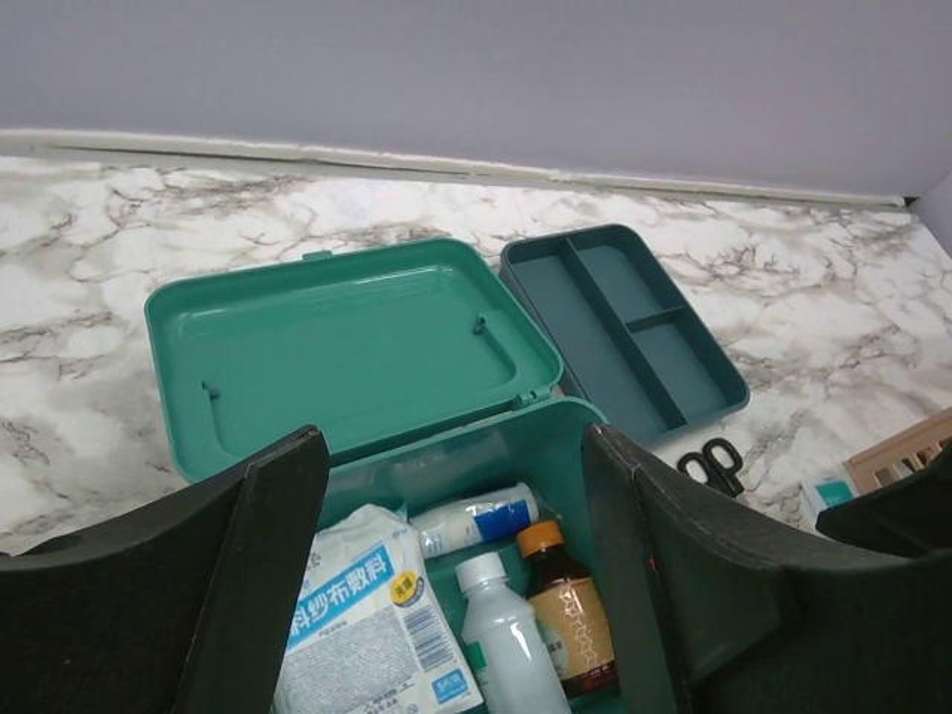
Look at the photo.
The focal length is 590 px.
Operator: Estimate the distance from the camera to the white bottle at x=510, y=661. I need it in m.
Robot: 0.321
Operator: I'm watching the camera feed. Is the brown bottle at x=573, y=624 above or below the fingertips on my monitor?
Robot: below
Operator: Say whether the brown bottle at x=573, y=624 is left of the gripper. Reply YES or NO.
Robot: NO
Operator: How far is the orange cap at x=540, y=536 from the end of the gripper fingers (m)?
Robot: 0.244
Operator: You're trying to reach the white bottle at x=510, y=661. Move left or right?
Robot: right
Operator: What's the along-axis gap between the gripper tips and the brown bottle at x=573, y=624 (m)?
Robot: 0.019
